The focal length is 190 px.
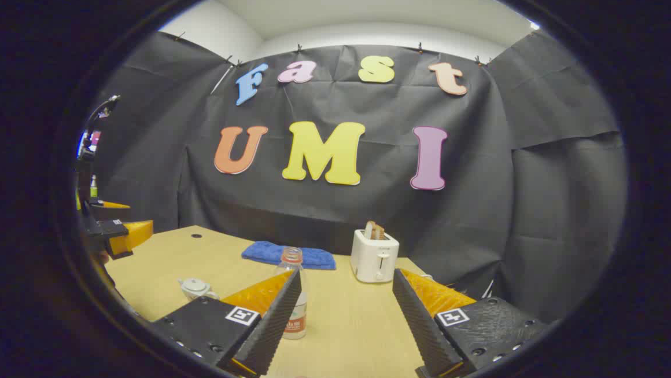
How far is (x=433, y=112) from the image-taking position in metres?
0.711

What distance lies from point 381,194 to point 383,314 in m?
0.520

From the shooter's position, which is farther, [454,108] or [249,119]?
[249,119]

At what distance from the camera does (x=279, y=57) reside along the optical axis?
1018 mm

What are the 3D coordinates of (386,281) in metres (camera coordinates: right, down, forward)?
(0.159, 0.345, 0.522)

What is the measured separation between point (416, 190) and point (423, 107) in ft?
1.509

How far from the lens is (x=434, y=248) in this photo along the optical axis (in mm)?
681

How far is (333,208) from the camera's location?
79.2 cm

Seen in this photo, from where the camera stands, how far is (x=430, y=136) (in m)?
0.668

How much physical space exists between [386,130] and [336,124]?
0.234 m

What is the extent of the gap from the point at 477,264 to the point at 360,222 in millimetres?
553

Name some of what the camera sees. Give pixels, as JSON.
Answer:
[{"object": "teapot", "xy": [196, 288]}, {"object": "water bottle", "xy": [297, 323]}]

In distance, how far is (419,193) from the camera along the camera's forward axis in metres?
0.702

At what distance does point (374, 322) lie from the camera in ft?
1.023

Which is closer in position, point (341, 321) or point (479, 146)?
point (341, 321)

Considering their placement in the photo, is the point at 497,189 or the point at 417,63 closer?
the point at 497,189

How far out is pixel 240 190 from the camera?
0.897 meters

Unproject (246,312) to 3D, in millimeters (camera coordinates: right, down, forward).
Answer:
(-46, 69, 65)
